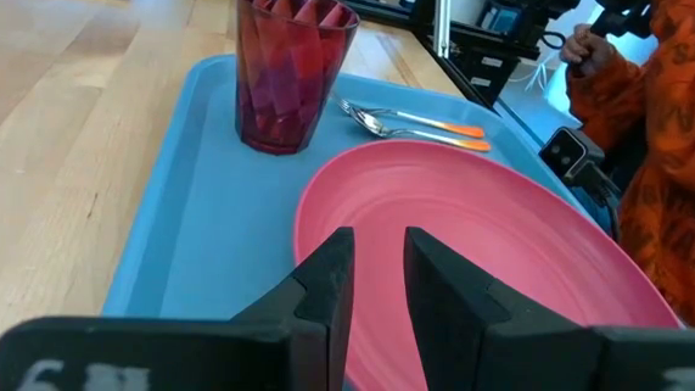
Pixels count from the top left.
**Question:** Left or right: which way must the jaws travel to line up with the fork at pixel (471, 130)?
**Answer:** To center on the fork at pixel (471, 130), the arm must translate right.

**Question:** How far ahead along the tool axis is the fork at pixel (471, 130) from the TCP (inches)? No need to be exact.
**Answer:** Along where the gripper points, the separation between its tips and the fork at pixel (471, 130) is 14 in.

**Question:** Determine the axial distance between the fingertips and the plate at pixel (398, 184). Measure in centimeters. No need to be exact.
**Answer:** To be level with the plate at pixel (398, 184), the gripper must still advance 21 cm.

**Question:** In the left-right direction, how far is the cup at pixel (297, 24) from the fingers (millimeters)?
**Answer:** To line the gripper up with the cup at pixel (297, 24), it needs to move 39 mm left.

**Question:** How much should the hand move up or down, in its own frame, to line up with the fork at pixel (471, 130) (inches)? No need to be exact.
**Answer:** The gripper's vertical error to the fork at pixel (471, 130), expressed in its own frame, is 2 in down.

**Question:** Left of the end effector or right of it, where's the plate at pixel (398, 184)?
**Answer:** Relative to the gripper, the plate at pixel (398, 184) is on the right.

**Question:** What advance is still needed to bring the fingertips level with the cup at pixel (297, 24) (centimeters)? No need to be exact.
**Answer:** In the gripper's forward direction, the gap from the tips to the cup at pixel (297, 24) measures 18 cm.

